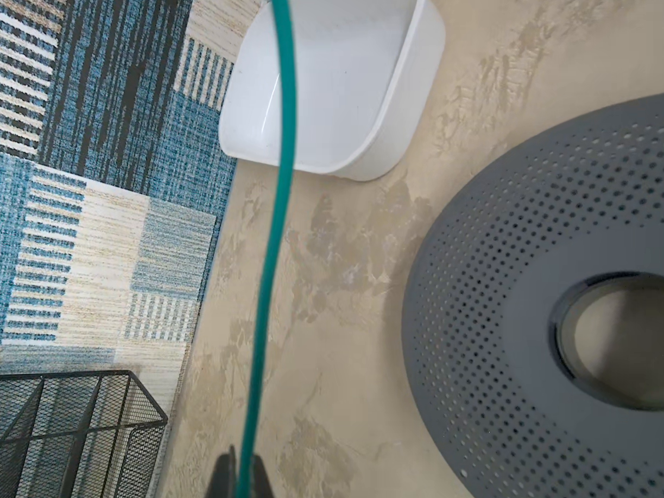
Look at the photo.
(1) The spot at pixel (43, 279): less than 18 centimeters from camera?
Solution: Nope.
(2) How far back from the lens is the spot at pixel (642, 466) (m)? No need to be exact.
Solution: 0.18
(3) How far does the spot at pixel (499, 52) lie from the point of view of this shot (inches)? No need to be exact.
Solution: 13
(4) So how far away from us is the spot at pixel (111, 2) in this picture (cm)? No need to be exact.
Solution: 40
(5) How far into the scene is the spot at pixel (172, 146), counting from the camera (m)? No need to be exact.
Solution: 0.49
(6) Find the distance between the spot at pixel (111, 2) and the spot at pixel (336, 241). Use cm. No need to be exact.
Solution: 38
